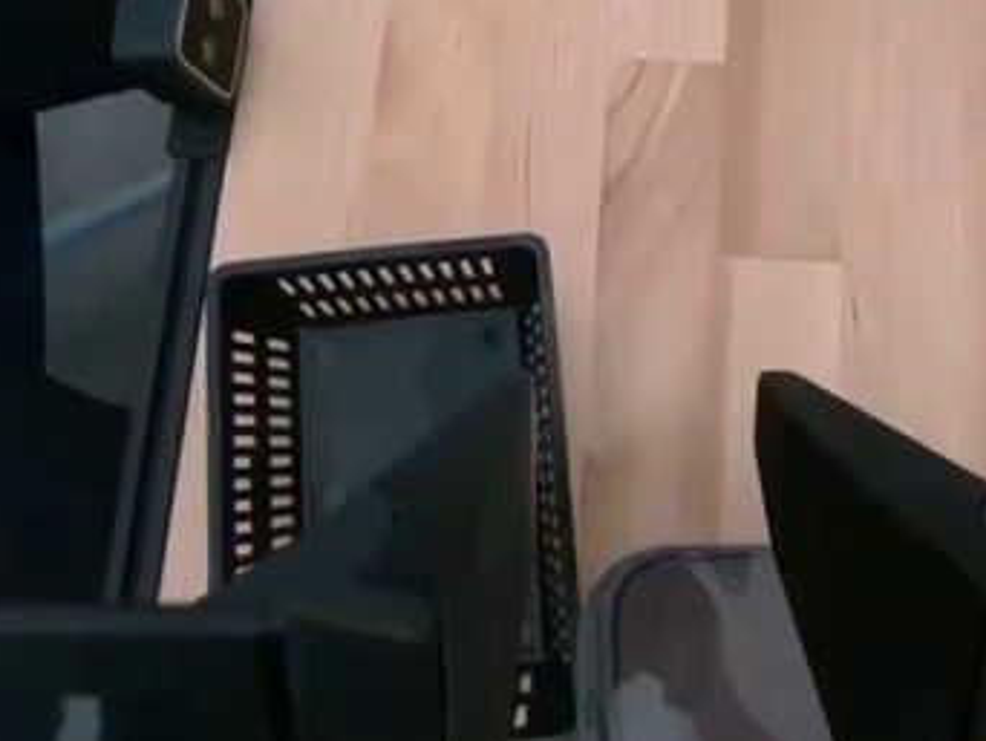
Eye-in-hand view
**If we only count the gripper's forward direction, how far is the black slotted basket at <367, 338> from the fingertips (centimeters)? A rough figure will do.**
22 centimeters

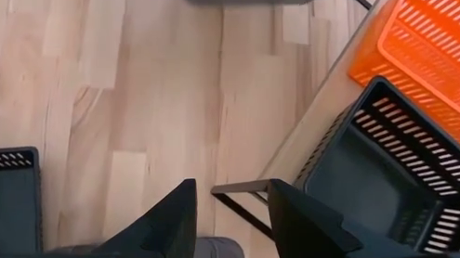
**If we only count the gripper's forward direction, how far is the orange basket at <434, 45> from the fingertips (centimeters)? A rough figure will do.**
23 centimeters

